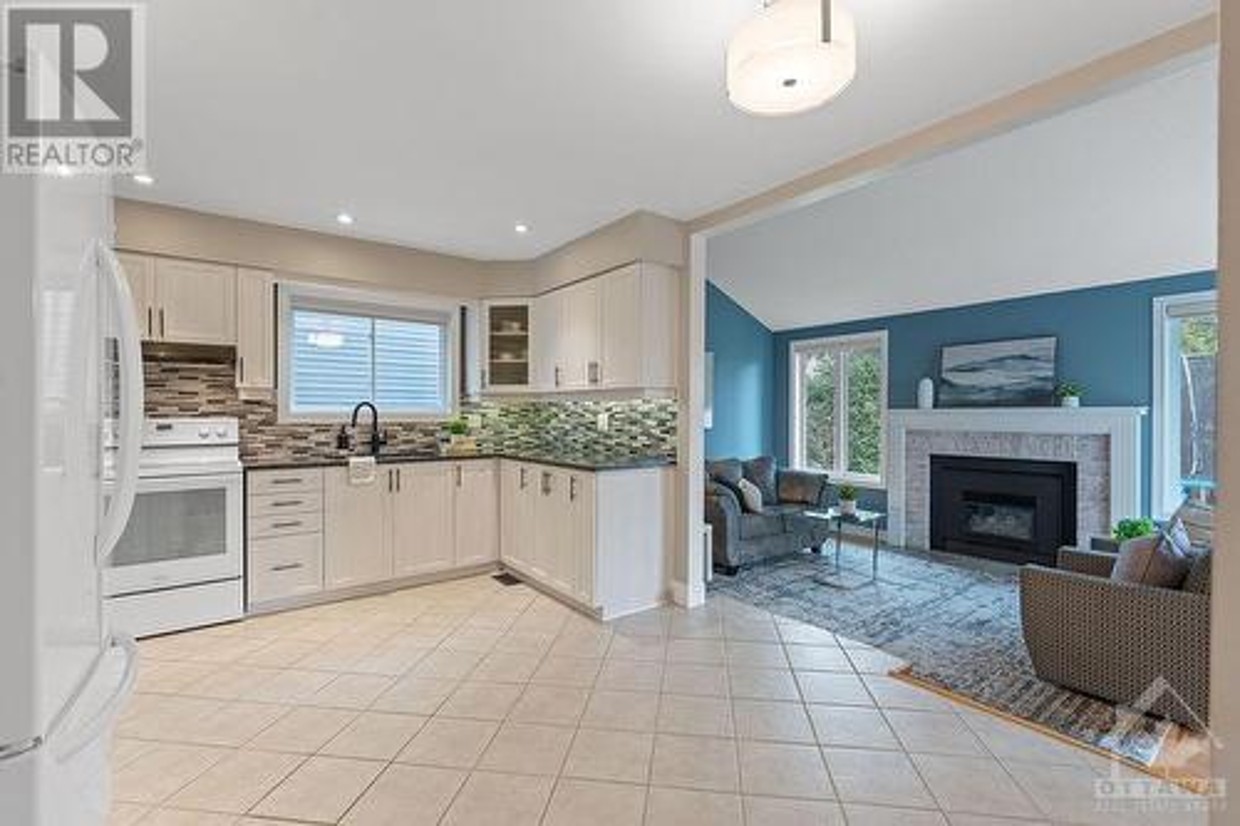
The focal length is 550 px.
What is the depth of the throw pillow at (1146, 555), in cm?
242.0
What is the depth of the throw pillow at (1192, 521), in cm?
283.0
